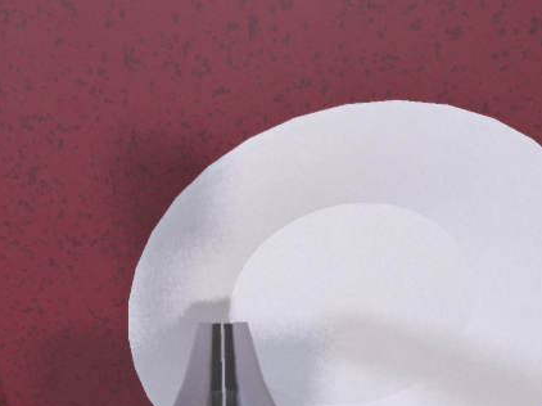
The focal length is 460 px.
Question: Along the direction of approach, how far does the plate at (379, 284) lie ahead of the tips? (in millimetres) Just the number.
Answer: 34

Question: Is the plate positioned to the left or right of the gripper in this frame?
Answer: right

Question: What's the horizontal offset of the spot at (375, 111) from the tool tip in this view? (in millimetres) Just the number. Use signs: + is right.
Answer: 41

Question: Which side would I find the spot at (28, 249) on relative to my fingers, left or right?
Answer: left

